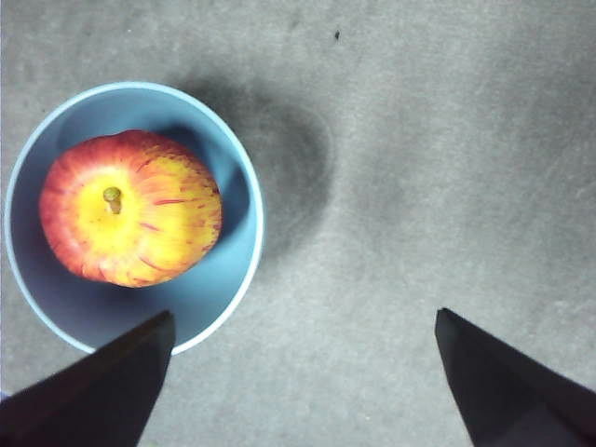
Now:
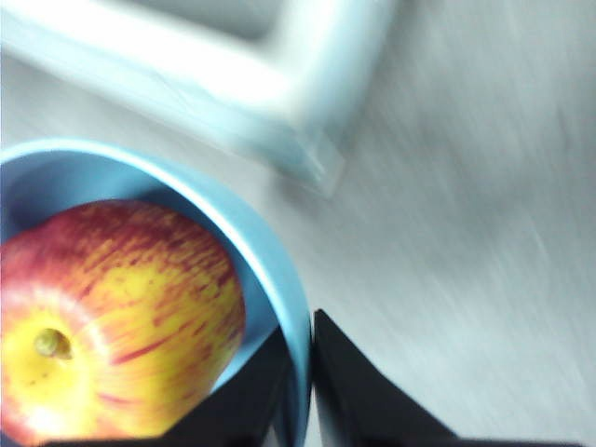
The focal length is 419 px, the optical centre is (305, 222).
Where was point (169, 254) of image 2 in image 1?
moved
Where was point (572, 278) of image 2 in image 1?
[353, 158]
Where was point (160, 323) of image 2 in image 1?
moved
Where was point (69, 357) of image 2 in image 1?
moved
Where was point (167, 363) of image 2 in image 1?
moved
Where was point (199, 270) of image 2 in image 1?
moved
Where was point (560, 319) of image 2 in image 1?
[348, 194]
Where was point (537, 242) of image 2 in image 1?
[325, 131]
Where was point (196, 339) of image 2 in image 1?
moved
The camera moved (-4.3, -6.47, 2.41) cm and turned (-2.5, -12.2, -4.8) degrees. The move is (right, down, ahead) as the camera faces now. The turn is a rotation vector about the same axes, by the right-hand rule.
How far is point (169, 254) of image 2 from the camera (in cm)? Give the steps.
Same point in image 1: it moved, so can't triangulate
Estimated depth ≈ 10.4 cm
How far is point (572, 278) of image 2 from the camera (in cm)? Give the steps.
Same point in image 1: (353, 158)
Lens distortion: small
Without the rotation = (353, 158) rotated by (2.5, 12.2, 4.8) degrees = (454, 144)
Shift in y = 144 - 278 = -134 px
Pixels from centre = 144 - 222 = -78 px
Depth = (focal length × move down - pixels from centre × move ahead) / shift = (419 × (-6.47) - (-78) × 2.41) / (-134) = (-2710.93 - (-187.98)) / (-134) = -2522.95 / (-134) = 18.8 cm
